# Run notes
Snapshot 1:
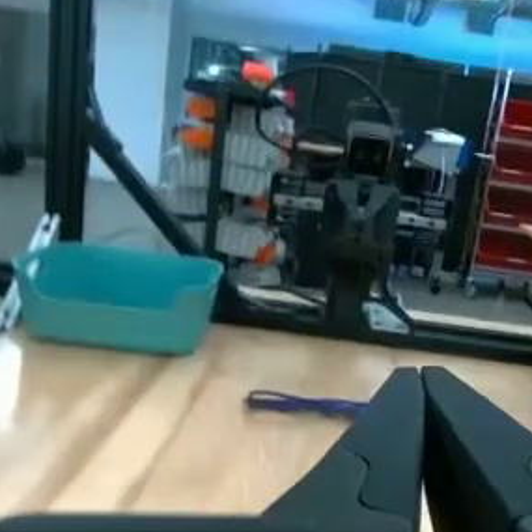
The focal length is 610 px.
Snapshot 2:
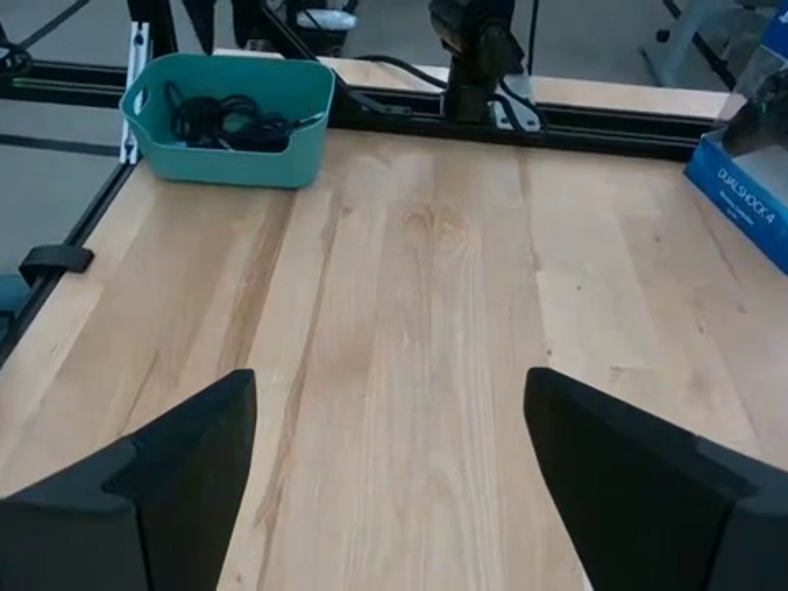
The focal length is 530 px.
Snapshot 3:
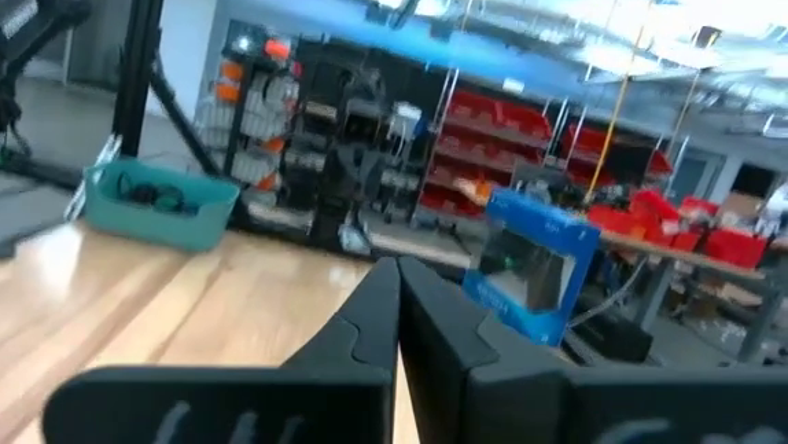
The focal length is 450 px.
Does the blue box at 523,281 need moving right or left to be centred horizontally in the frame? Left.
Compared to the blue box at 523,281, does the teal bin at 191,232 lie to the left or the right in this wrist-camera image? Left.
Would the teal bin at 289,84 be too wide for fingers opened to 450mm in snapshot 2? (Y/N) N.
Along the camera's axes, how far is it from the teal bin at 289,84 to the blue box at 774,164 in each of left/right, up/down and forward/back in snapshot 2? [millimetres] Right: 447mm, down: 107mm, back: 88mm.
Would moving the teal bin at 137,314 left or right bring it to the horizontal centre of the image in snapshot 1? Right.
